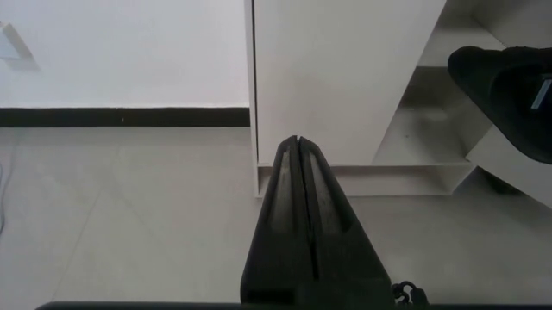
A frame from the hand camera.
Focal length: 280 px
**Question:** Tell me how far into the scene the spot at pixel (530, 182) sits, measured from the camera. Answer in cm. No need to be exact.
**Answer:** 51 cm

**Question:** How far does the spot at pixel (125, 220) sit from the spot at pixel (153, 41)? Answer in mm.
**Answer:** 389 mm

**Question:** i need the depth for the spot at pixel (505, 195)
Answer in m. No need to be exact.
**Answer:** 0.70 m

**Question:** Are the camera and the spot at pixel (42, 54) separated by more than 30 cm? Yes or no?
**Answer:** Yes

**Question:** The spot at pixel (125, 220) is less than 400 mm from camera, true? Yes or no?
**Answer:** No

